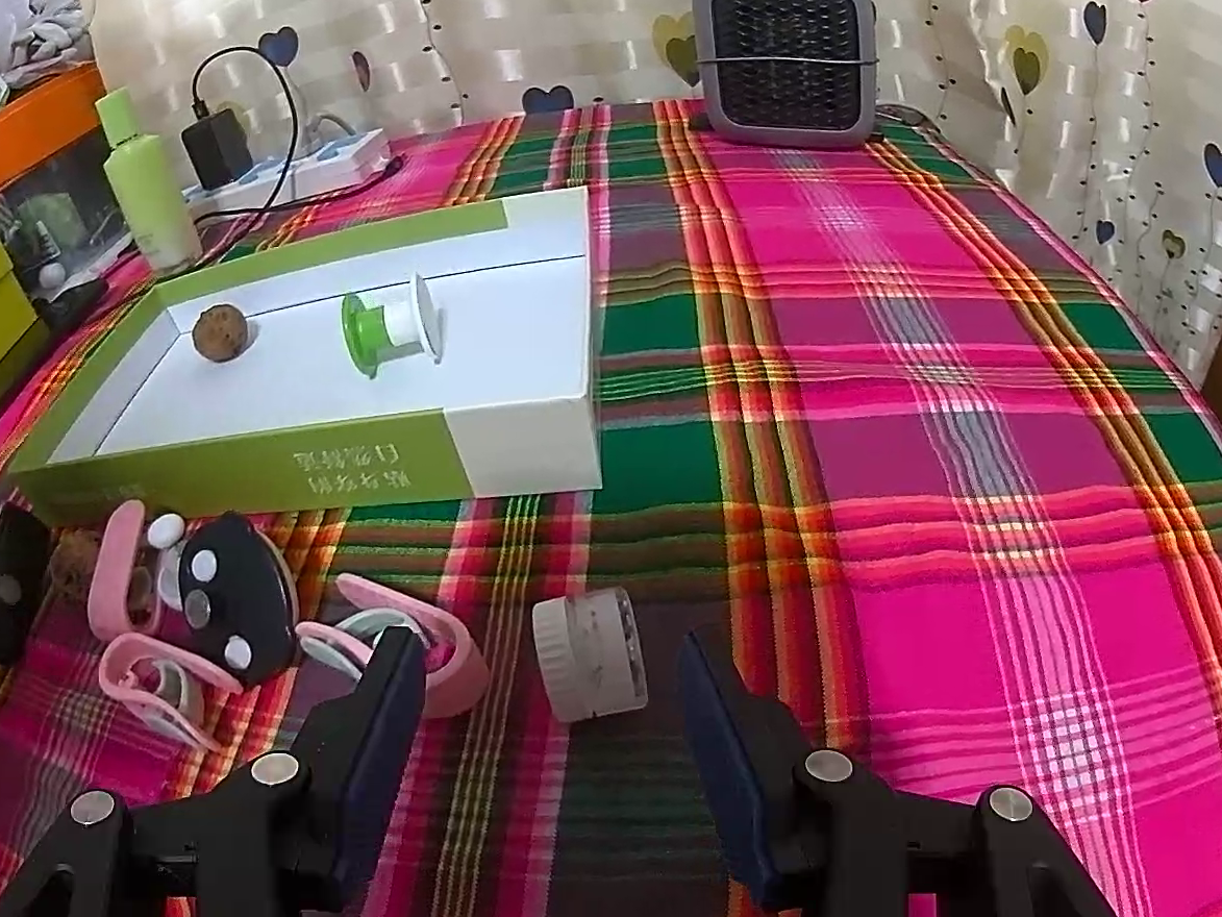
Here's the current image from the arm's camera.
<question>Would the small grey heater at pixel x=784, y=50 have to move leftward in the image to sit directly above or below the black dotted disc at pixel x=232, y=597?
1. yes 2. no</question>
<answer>1</answer>
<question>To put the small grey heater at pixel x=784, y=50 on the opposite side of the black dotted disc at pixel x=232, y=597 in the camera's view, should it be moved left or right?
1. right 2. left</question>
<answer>2</answer>
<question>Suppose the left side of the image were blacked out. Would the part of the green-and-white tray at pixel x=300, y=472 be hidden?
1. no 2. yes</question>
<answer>2</answer>
